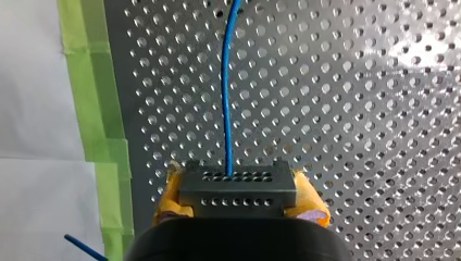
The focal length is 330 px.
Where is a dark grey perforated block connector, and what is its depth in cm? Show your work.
Location: (253, 194)
Endpoints: (179, 189), (295, 189)
Size in pixels = 295 - 179 = 116 px
Real size: about 4.0 cm
Distance from the camera = focal length * real size / size in pixels = 330 * 4.0 / 116 = 11.4 cm
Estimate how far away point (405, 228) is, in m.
0.342
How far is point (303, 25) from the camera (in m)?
0.309
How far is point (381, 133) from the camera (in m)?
0.327
